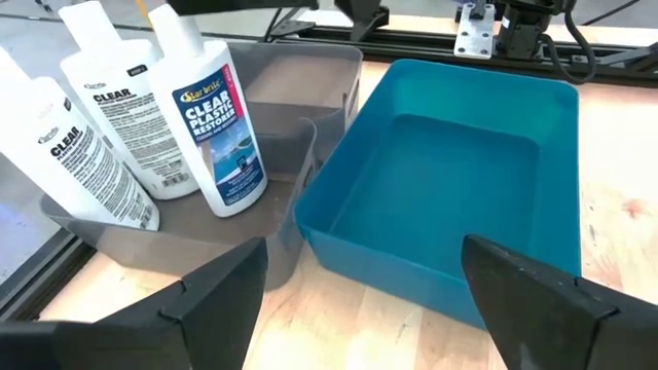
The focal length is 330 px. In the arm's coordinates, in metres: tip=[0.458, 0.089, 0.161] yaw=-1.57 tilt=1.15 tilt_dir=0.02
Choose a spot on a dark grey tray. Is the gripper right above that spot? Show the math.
Dark grey tray: pixel (269, 210)
Where the gripper would land: below the image
Error right in the image: about -0.081 m
Error up in the image: about 0.155 m
Image right, in the arm's axes = (cos(yaw), sin(yaw)) = (cos(-1.57), sin(-1.57)) = (0.001, -1.000)
Image up, in the arm's axes = (-sin(yaw), cos(yaw)) = (1.000, 0.001)
Move = error right * image right + error up * image up = -0.081 * (0.001, -1.000) + 0.155 * (1.000, 0.001) = (0.155, 0.081) m
Target = tip + move = (0.458, 0.089) + (0.155, 0.081) = (0.613, 0.170) m
Length of the move = sqrt(0.155^2 + 0.081^2) = 0.175 m
Lined up (within 0.02 m)? 0.175 >= 0.02, so no
